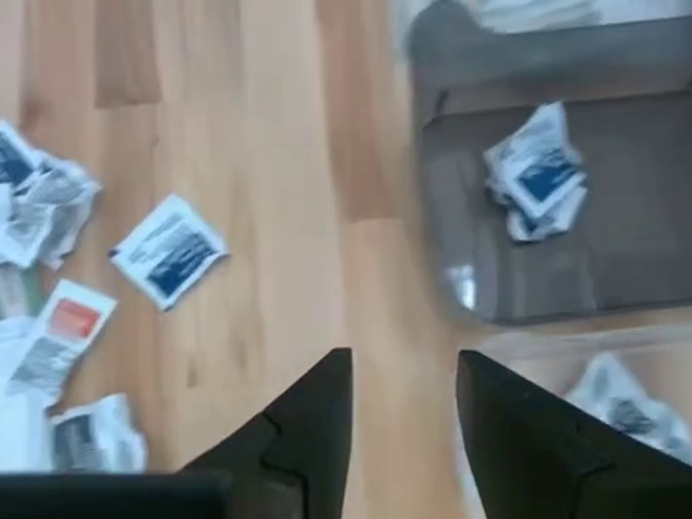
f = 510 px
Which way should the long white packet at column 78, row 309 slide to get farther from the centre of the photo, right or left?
left
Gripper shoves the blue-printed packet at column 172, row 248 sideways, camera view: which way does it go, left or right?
left
